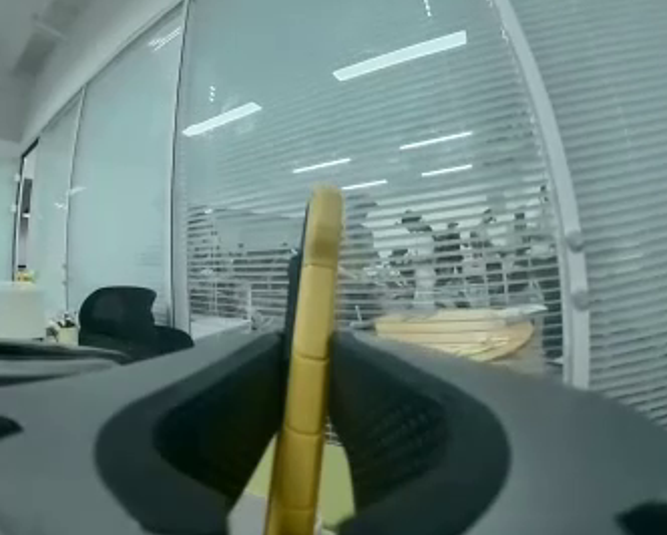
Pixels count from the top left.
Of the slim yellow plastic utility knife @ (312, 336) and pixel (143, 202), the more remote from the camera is pixel (143, 202).
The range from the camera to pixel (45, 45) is 169.4 cm.
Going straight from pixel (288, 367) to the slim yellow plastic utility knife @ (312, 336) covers 1.5 cm.
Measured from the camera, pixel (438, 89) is 55.9 cm away.
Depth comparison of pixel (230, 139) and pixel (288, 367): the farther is pixel (230, 139).
